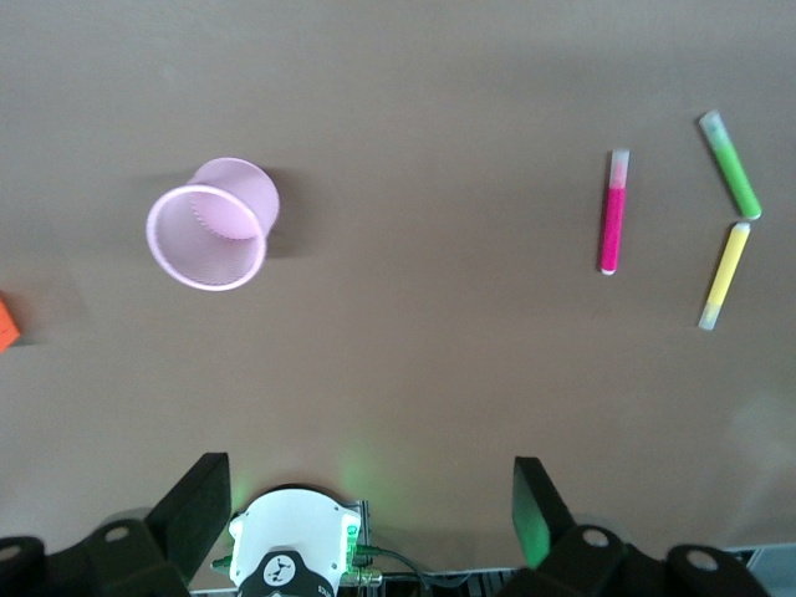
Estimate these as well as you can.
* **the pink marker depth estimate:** 48.4 cm
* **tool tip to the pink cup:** 37.2 cm
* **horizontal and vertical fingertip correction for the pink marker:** 22.5 cm right, then 13.0 cm up
